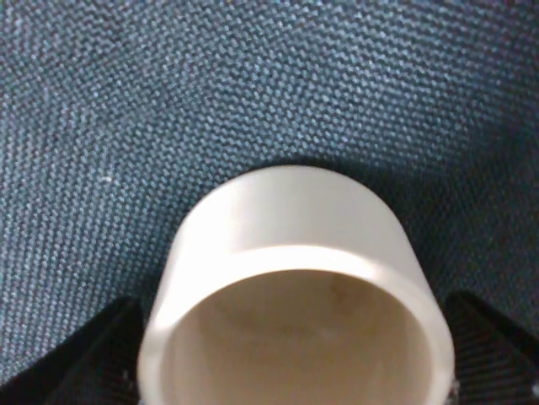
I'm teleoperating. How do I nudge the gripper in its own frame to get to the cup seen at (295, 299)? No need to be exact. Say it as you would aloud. Right: two millimetres / up: seven millimetres / forward: two millimetres.
